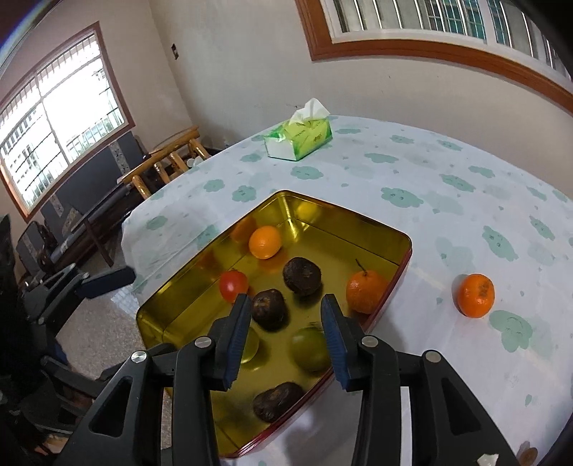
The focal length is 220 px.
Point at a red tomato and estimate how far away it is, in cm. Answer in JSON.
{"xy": [233, 285], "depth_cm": 21.5}
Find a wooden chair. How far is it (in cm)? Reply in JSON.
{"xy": [161, 172], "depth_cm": 79.3}
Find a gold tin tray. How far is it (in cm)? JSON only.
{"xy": [172, 315], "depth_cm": 22.2}
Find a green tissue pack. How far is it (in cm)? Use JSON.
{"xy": [299, 138], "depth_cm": 40.9}
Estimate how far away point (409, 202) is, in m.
0.272
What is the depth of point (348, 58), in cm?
60.9
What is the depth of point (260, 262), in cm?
25.9
